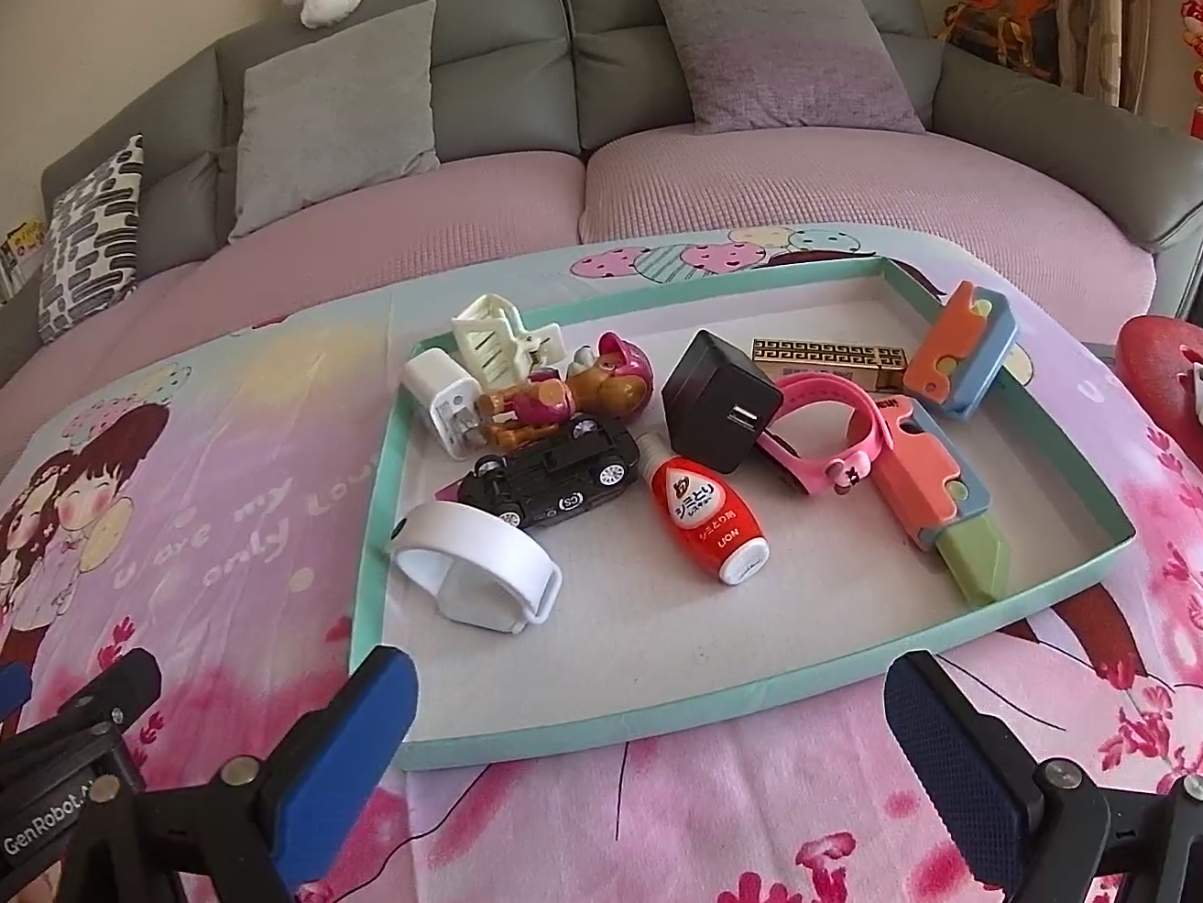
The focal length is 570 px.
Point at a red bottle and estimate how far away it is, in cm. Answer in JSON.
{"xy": [705, 512], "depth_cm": 20.4}
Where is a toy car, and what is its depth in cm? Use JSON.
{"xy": [582, 466], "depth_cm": 22.3}
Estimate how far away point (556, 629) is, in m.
0.20
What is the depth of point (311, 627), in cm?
21.0
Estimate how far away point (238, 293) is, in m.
0.53
